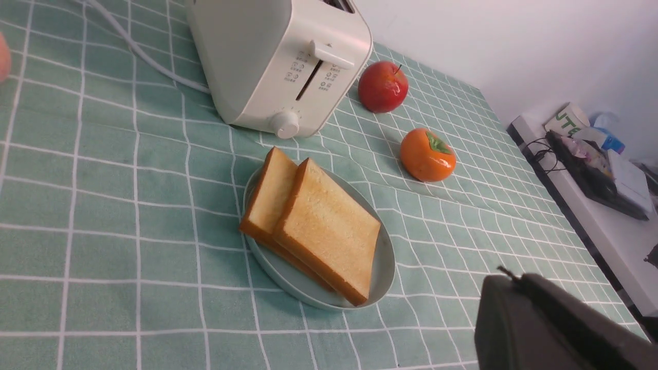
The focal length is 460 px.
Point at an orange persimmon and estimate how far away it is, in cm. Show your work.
Location: (428, 157)
Edges: (404, 137), (447, 176)
Size in the image = sqrt((447 - 404)^2 + (176 - 137)^2) = 58 px
Physical size ≈ 8.7 cm
Distance = focal length * physical size / size in the image = 460 * 8.7 / 58 = 69.0 cm
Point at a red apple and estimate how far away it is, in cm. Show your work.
Location: (382, 82)
Edges: (359, 97), (405, 76)
Size in the image = sqrt((405 - 359)^2 + (97 - 76)^2) = 51 px
Physical size ≈ 8.0 cm
Distance = focal length * physical size / size in the image = 460 * 8.0 / 51 = 72.2 cm
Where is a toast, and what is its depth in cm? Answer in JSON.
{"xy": [325, 229], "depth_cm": 45.3}
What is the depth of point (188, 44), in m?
0.571
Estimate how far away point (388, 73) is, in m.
0.720
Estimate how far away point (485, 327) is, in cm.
10.8
